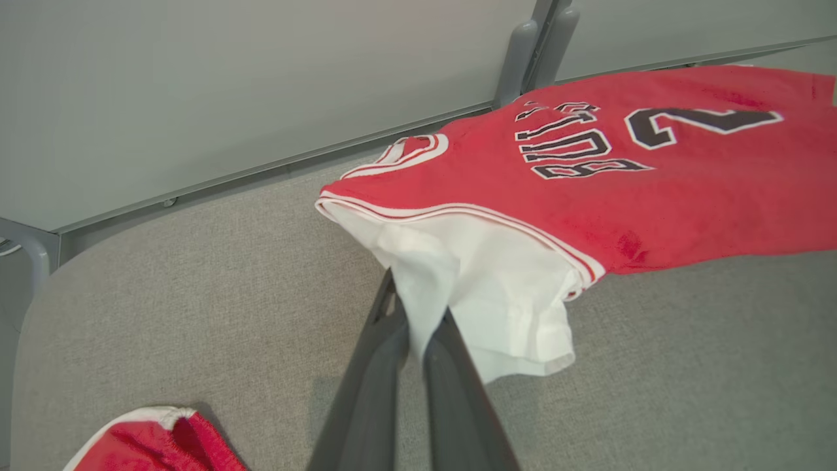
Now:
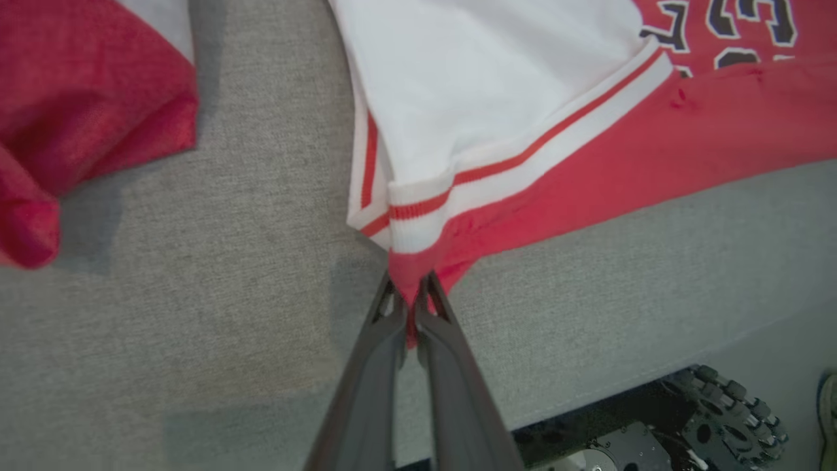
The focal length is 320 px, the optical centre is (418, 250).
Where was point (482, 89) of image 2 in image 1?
out of view
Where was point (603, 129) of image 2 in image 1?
out of view
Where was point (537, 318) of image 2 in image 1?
out of view
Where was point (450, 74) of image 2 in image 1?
out of view
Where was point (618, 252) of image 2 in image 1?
out of view
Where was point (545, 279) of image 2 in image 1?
out of view
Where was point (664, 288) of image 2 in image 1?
out of view
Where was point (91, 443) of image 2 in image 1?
out of view
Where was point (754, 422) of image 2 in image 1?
out of view
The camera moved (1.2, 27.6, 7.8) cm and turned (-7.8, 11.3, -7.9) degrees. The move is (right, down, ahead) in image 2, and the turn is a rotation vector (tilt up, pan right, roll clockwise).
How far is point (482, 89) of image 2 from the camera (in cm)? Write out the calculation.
In image 1: out of view, so can't triangulate
Depth ≈ 13.8 cm
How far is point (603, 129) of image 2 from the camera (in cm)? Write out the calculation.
In image 1: out of view, so can't triangulate
Depth ≈ 15.2 cm
